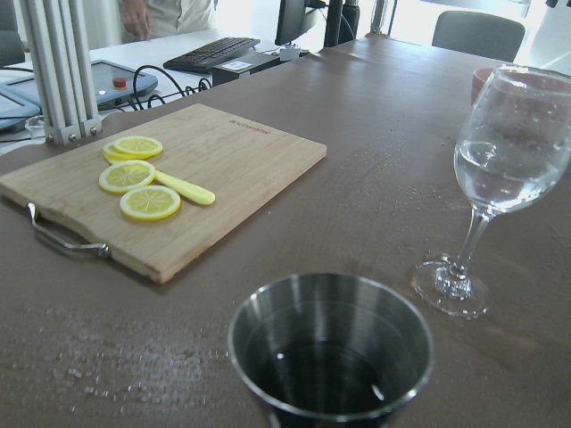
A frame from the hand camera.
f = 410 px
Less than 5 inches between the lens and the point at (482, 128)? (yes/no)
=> No
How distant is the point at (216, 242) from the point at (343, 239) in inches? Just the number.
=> 5.2
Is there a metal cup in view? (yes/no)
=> Yes
